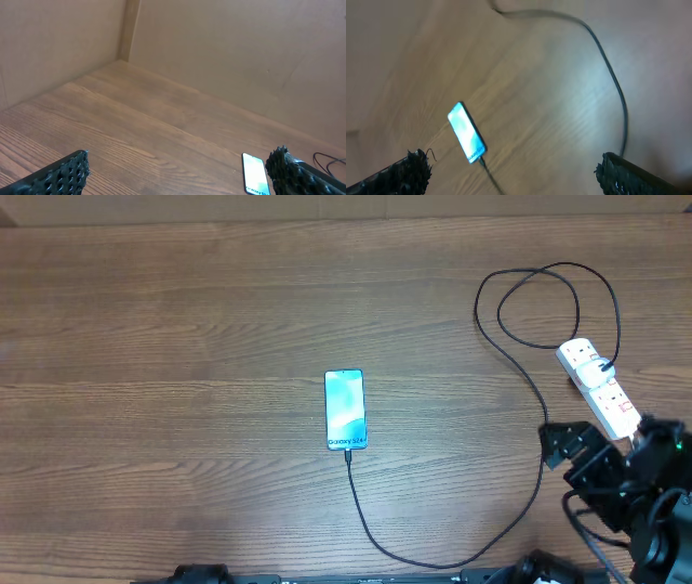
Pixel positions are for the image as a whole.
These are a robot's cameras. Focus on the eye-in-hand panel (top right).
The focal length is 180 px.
Say how far the tool tip is from the charger near (610, 67). Use centimetres. Just the number.
27.1

Say how far the tool tip is from the phone near (467, 132). Use centimetres. Just the number.
40.6

